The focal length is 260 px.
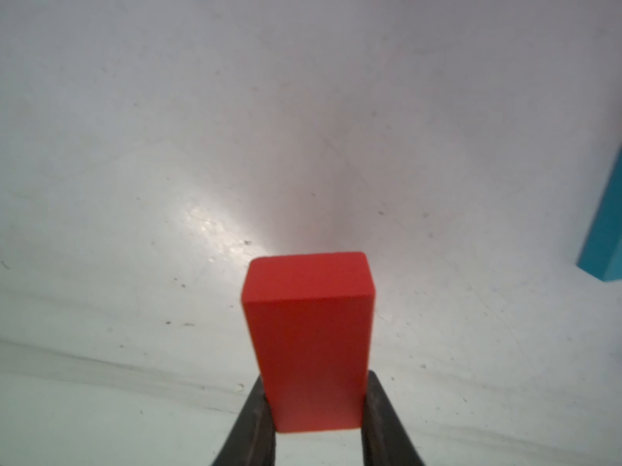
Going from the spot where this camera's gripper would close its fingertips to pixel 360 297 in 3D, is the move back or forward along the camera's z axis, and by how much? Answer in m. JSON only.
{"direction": "back", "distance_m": 0.037}

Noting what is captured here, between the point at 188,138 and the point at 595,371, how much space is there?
0.920 ft

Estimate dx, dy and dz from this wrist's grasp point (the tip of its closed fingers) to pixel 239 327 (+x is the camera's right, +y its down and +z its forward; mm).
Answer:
(-36, -6, 37)

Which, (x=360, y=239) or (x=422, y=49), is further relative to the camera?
(x=360, y=239)

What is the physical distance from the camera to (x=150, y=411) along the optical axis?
15.1 cm

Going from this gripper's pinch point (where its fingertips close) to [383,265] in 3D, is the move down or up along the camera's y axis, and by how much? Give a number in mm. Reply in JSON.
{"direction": "up", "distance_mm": 36}

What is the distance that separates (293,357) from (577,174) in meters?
0.143

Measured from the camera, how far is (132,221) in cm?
10.4

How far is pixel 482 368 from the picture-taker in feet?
0.540

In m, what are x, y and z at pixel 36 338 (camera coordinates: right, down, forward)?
(-0.129, 0.046, 0.122)

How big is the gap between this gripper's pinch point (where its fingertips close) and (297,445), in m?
0.121

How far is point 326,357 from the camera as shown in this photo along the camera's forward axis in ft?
0.221

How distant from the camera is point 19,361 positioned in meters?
0.127

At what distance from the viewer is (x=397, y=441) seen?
0.216ft

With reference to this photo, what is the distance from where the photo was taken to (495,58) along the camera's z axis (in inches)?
3.70

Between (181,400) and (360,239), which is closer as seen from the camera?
(360,239)

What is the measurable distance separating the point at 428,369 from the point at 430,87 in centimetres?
14.6

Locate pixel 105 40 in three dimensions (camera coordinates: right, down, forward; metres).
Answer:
(-0.064, -0.056, 0.081)

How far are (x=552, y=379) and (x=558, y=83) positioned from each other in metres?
0.181

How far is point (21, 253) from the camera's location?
0.345 feet

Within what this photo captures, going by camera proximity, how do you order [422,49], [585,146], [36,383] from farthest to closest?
1. [36,383]
2. [585,146]
3. [422,49]

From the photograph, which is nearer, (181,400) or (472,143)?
(472,143)

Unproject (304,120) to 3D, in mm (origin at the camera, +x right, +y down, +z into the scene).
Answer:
(-2, -39, 96)

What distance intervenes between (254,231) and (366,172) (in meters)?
0.053

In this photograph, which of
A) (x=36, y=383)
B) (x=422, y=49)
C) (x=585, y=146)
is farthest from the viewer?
(x=36, y=383)

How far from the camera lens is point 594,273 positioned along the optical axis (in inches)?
5.17

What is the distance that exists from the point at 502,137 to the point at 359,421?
11.4 centimetres
